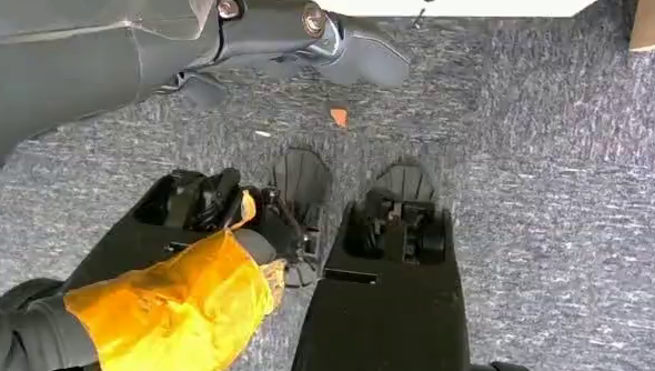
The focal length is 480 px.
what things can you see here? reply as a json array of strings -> ["black robot legs and feet", "dark grey robot arm", "orange-yellow cloth or bag", "small orange scrap", "small white scrap", "carpet"]
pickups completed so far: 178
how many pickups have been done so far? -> 178 pickups
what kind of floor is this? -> it's a mottled grey carpet.
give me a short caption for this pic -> robot limbs and an orange cloth, seen from above
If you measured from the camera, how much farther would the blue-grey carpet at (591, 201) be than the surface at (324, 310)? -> 17.8 inches
